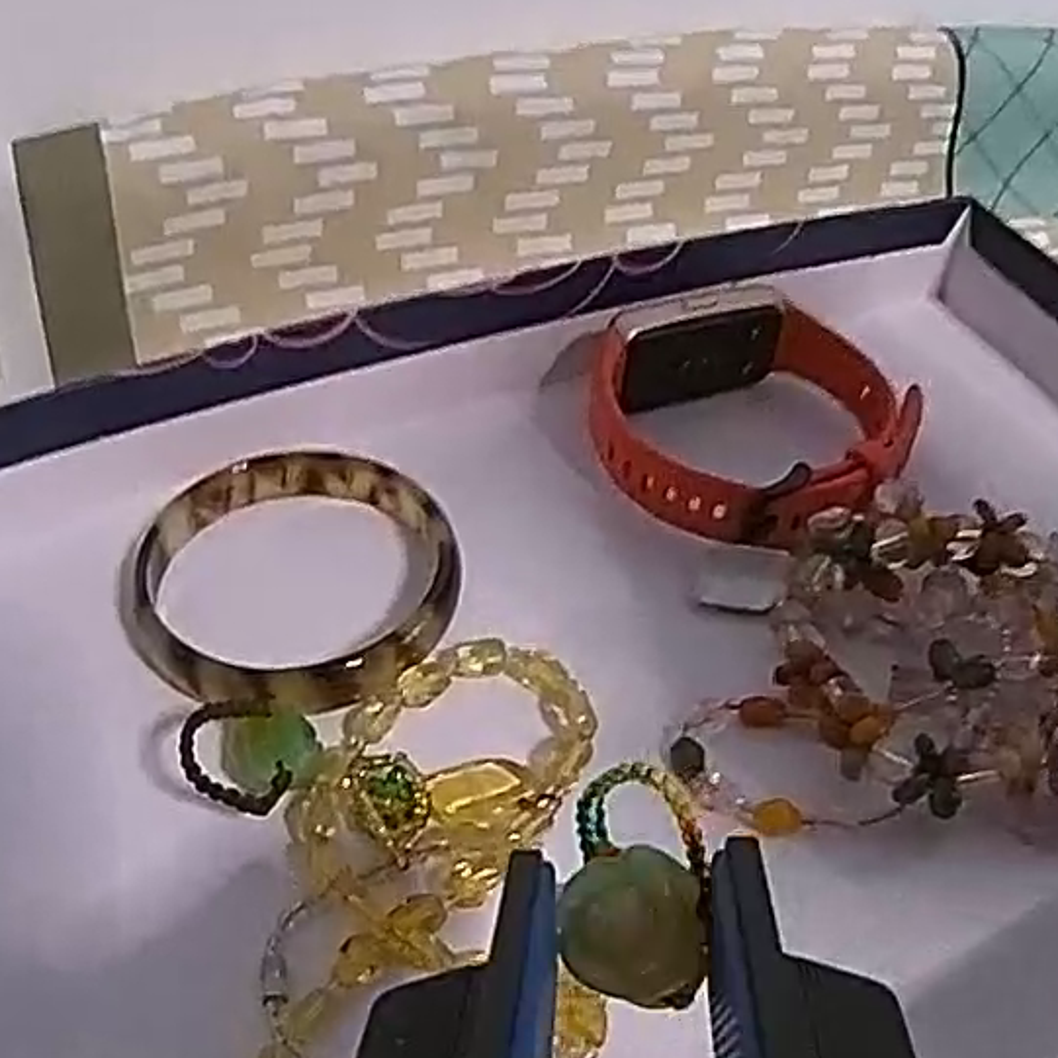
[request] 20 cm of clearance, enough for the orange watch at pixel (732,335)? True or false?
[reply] true
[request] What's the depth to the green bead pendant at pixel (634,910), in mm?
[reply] roughly 120 mm
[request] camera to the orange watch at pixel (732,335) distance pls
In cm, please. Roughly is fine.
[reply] roughly 26 cm
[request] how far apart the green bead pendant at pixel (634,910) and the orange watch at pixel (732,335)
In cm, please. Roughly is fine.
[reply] roughly 17 cm
